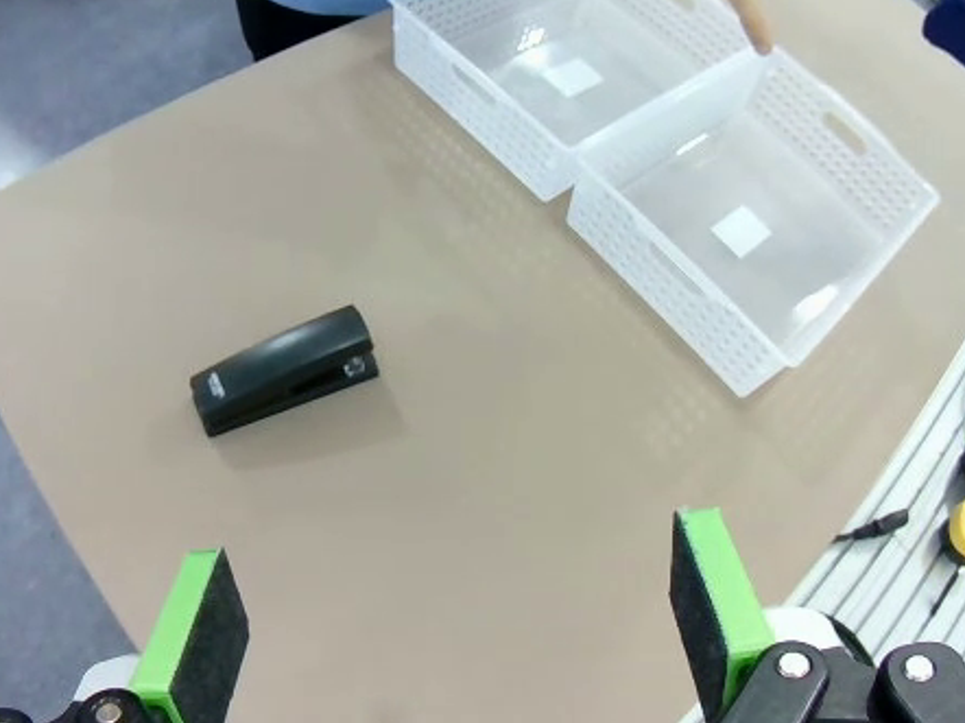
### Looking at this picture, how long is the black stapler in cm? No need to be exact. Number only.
12

